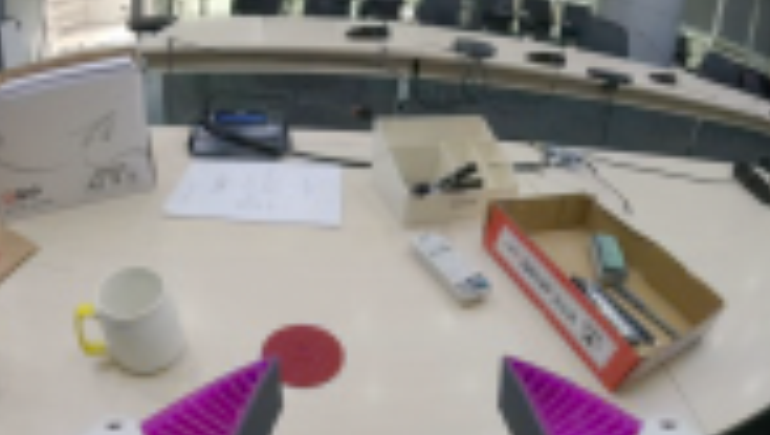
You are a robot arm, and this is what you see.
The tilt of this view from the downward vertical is 58 degrees.
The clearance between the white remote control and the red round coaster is 16.3 centimeters.
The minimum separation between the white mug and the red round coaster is 8.8 centimeters.
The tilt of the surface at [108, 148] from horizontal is 88 degrees.
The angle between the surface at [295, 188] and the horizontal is 1 degree.
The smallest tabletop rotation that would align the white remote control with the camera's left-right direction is 61 degrees.
